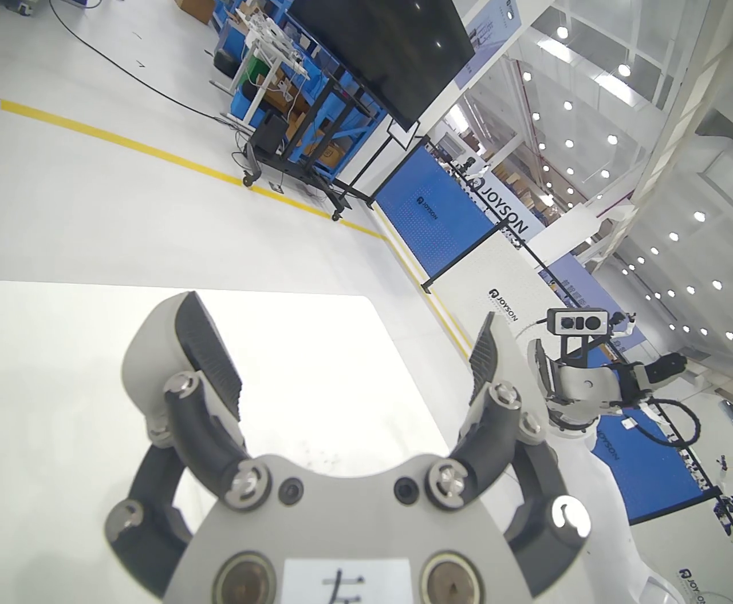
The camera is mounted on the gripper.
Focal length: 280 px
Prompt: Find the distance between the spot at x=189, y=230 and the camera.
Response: I'd say 144.6 centimeters.

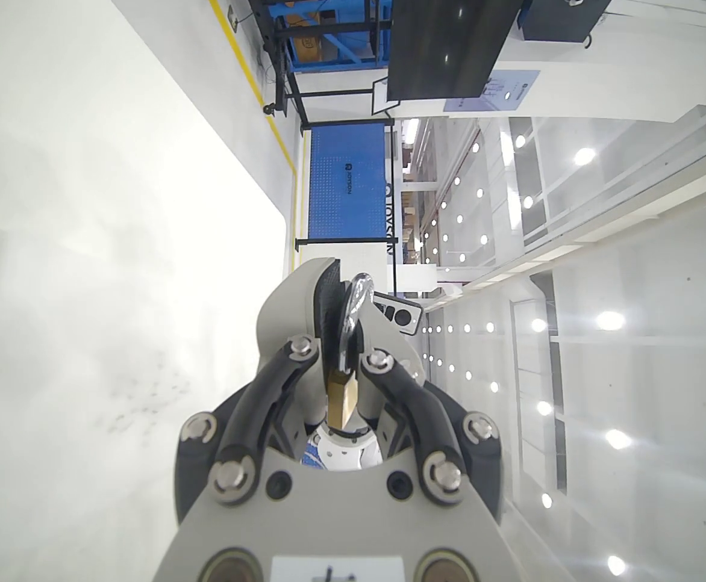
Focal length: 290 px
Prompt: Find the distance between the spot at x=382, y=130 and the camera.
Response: I'd say 346.7 centimeters.

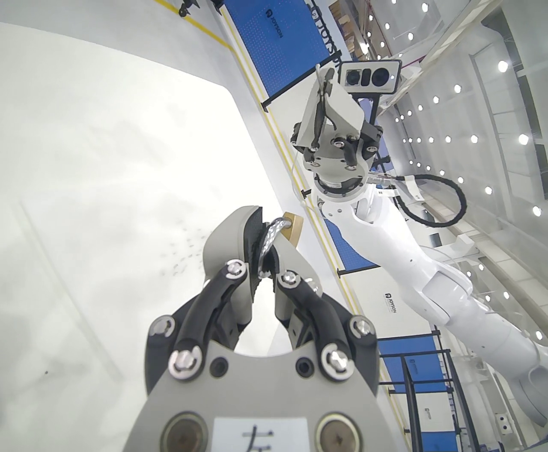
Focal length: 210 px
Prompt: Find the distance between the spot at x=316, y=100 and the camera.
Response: I'd say 15.6 centimeters.

